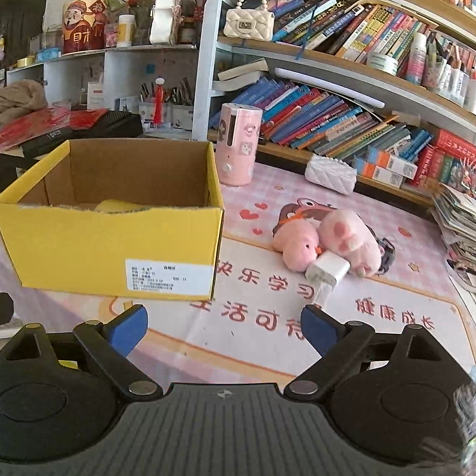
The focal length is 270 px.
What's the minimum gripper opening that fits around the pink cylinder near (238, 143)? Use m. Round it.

about 0.08 m

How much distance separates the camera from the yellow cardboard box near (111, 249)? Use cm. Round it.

about 24 cm

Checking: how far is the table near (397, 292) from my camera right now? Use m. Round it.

about 0.34 m

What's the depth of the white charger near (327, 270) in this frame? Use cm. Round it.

about 32 cm

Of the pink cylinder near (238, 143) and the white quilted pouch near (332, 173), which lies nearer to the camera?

the pink cylinder

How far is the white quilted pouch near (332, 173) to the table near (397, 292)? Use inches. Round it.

about 13 in

